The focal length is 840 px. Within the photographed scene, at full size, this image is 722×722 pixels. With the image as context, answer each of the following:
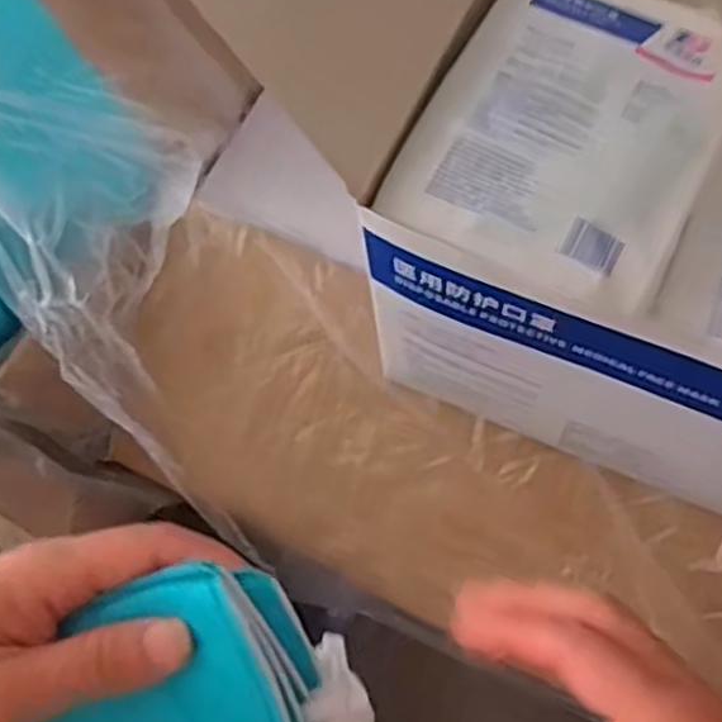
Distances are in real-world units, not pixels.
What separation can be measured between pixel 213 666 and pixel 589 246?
219 mm

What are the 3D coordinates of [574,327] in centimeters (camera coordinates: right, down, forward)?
(9.0, -1.4, 34.5)

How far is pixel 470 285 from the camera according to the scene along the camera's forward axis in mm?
351

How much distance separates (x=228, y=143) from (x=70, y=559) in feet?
1.295

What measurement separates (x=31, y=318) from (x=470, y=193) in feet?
0.798

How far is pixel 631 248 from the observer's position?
0.348 m

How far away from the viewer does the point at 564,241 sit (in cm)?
34.5

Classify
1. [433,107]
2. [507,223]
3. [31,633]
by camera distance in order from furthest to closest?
[433,107] → [507,223] → [31,633]

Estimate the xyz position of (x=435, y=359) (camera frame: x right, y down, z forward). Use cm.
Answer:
(4.0, -0.1, 44.0)

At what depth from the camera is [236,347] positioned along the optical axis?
0.561m

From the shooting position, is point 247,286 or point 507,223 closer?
point 507,223

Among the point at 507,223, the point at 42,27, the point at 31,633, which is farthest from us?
the point at 42,27

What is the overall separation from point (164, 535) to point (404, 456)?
11.47 inches

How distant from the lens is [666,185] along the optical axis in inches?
14.03

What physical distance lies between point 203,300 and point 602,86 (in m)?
0.290

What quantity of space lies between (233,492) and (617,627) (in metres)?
0.356

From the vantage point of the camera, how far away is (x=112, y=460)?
0.645m

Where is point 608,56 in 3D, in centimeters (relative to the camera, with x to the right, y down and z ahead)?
(11.5, -14.0, 38.2)

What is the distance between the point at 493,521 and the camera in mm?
528

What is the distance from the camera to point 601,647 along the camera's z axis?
241 millimetres

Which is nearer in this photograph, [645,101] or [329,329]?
[645,101]

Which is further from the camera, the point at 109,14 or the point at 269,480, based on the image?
the point at 269,480

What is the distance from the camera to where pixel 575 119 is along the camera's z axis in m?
0.367
